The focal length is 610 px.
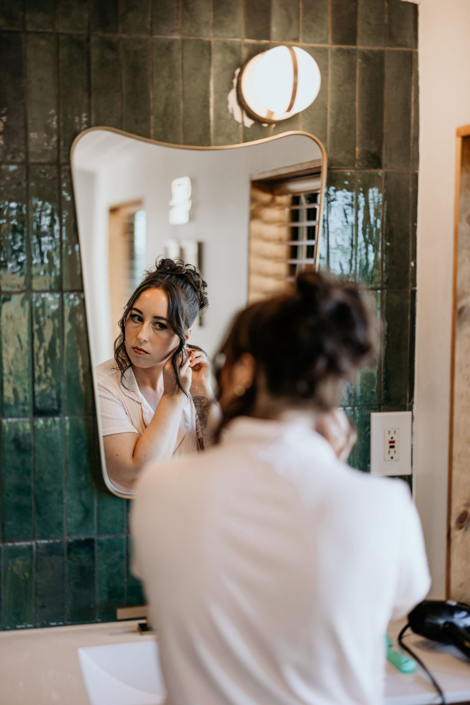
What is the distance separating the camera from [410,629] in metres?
1.48

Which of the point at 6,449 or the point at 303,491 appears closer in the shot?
the point at 303,491

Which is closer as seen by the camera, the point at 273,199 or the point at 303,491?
the point at 303,491

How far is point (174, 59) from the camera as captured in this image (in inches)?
56.2

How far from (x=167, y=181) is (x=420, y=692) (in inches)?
47.8

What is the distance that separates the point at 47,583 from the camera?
4.82 ft

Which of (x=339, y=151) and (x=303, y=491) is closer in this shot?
(x=303, y=491)

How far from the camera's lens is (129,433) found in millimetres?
1417

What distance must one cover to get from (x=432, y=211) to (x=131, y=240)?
76 cm

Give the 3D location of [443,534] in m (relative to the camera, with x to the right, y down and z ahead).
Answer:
(0.53, 0.46, 1.56)

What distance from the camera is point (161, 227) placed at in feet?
4.61

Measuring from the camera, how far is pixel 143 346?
1.39m

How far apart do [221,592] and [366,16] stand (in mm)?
1422

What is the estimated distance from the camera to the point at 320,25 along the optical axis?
4.90 feet

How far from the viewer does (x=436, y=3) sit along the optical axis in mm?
1520

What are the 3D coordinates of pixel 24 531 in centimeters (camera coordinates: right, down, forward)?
(-50, 43, 145)

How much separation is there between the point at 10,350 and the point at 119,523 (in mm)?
494

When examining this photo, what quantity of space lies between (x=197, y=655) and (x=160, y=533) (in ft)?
0.48

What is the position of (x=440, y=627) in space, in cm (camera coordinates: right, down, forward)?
(46, 62, 137)

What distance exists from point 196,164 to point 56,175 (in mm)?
323

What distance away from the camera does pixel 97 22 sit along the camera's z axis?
138 cm
